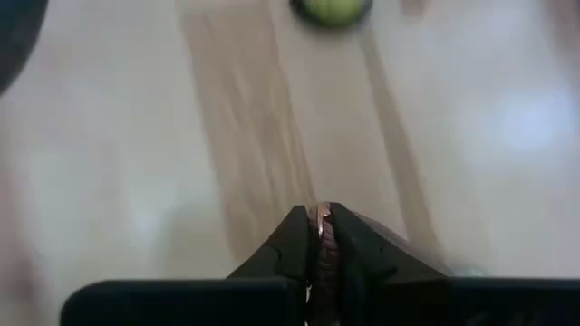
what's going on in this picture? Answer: it's a blurry view of a pale wood-look surface with darker brown bands, with black gripper jaws closed around something reddish-brown at the bottom and a round green thing at the top.
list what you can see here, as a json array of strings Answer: ["black gripper jaws", "reddish-brown thing between the jaws", "round green thing with a dark edge", "dark curved object", "pale wood-look surface"]
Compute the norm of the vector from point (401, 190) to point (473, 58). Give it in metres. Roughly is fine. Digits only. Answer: 0.09
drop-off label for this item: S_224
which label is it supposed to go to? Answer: S_224
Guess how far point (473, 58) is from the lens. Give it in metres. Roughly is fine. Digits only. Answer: 0.16
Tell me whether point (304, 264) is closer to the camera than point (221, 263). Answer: Yes.
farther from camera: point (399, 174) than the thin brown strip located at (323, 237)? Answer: Yes.
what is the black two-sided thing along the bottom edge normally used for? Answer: it's used for grabbing and holding things.
